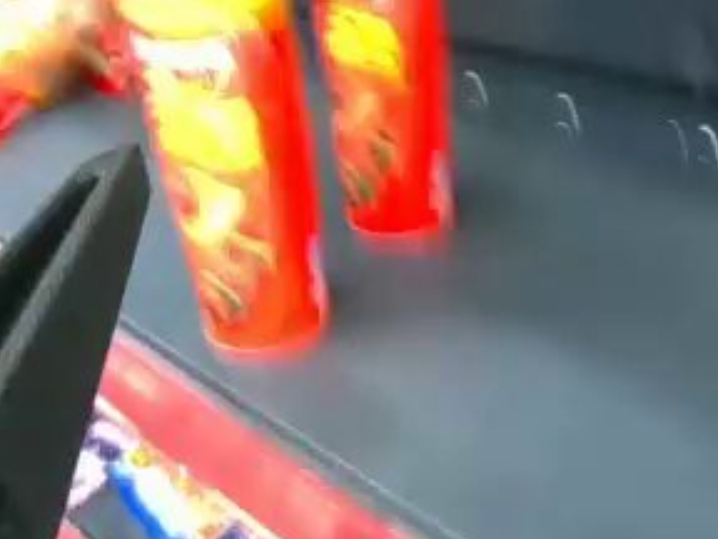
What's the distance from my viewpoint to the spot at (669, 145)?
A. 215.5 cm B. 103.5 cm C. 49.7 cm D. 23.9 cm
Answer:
C
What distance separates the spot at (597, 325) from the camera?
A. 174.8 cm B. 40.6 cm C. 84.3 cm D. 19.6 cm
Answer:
B
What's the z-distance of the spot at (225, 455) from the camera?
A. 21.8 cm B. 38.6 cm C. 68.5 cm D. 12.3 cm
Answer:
B
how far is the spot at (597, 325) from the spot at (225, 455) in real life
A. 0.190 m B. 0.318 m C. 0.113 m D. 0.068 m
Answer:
A
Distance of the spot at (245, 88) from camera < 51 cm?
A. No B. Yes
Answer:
B
